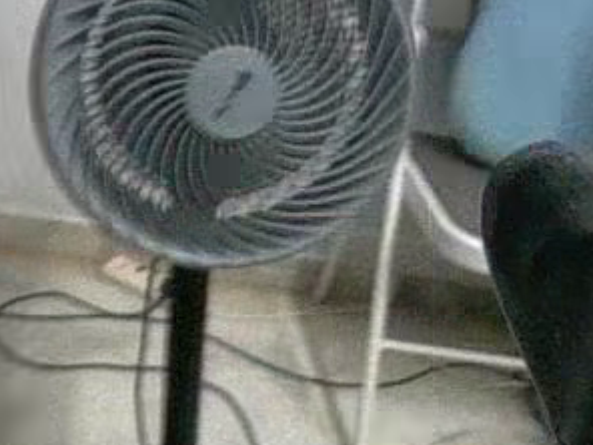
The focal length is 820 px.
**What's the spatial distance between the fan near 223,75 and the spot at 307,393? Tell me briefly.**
Best guess: 79.1 cm.

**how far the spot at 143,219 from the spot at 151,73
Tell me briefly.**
The distance is about 10.0 cm.

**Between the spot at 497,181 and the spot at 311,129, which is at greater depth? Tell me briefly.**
The spot at 311,129 is deeper.

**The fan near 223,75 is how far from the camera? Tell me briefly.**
52.1 cm.

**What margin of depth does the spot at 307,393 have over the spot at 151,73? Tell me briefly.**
70.9 cm.

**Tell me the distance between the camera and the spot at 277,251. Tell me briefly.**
The depth is 56.9 cm.

